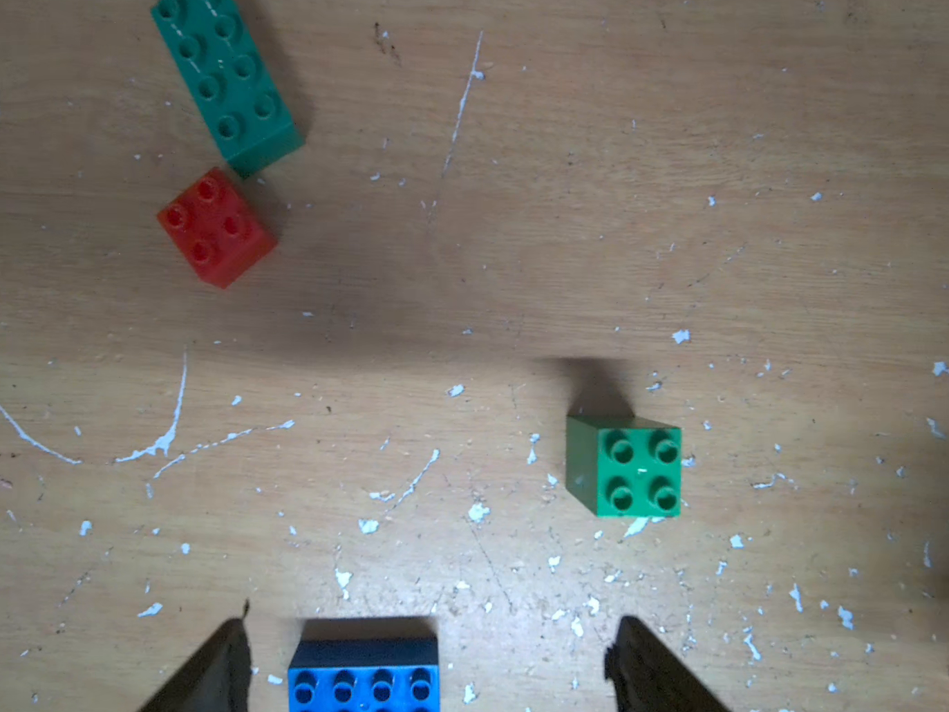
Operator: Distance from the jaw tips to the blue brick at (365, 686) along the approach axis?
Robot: That'd be 0.058 meters.
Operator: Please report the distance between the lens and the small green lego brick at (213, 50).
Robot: It's 0.184 meters away.
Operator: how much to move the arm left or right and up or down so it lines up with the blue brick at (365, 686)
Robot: Shift it 0.022 meters left and 0.112 meters down.
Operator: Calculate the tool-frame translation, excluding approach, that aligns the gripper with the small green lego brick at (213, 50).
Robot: It's 0.081 meters left and 0.113 meters up.
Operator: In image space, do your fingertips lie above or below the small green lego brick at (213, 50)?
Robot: In the picture, the fingertips are below the small green lego brick at (213, 50).
